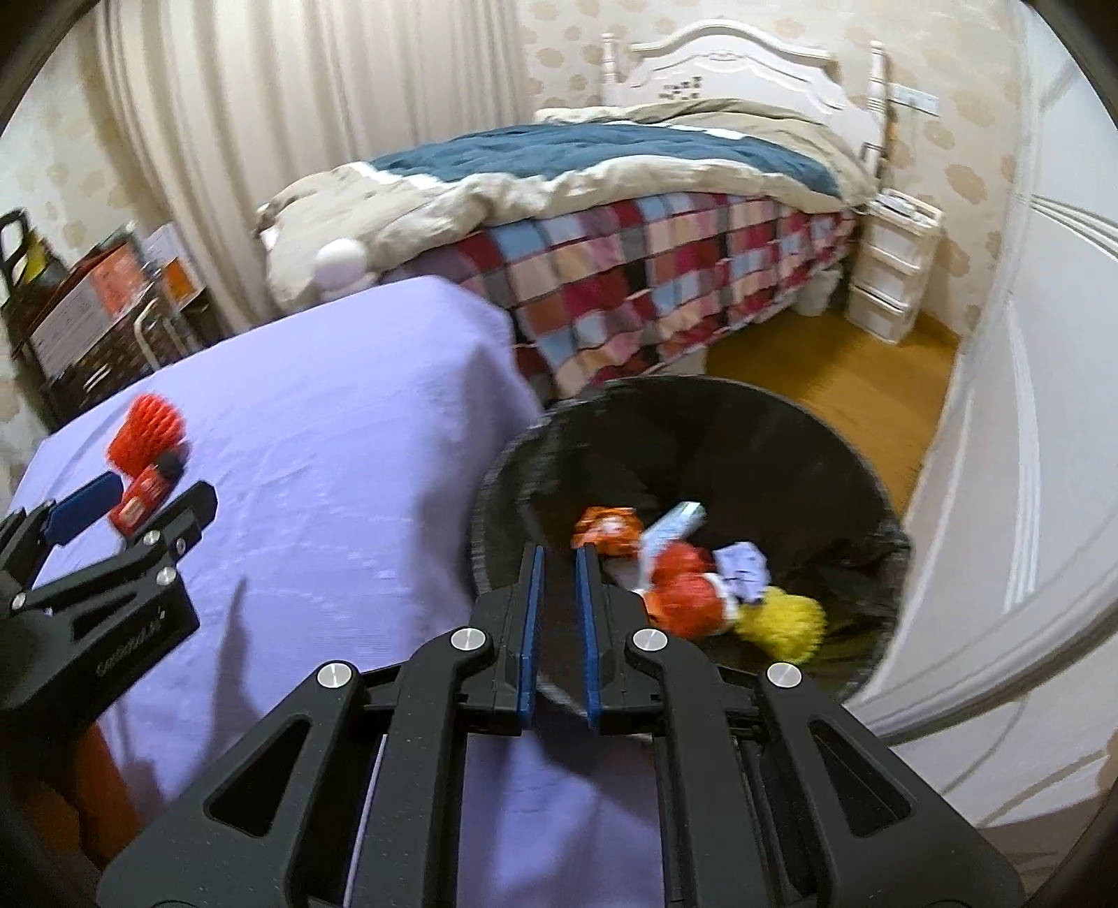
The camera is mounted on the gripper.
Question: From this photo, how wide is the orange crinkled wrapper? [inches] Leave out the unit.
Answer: 1.5

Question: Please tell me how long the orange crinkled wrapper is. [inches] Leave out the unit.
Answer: 2.1

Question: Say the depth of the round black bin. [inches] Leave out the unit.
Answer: 10.9

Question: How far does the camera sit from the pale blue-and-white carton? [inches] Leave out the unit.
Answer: 13.4

